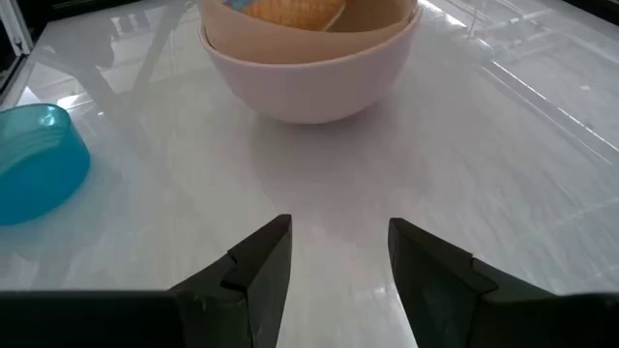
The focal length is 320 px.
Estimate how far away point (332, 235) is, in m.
0.219
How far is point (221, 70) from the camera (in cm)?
23.1
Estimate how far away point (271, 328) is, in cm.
7.9
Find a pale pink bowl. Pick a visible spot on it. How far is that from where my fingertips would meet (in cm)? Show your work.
Where the fingertips would meet: at (341, 229), depth ≈ 10.9 cm
Pale pink bowl: at (316, 92), depth ≈ 20.4 cm
Ahead = object depth − fingertip depth = 20.4 − 10.9 = 9.5 cm
Right of the fingertips ≈ -0.7 cm
Down from the fingertips ≈ -7.2 cm
Total distance = √(ahead² + right² + down²) = √(9.5² + (-0.7)² + (-7.2)²) = 11.9 cm
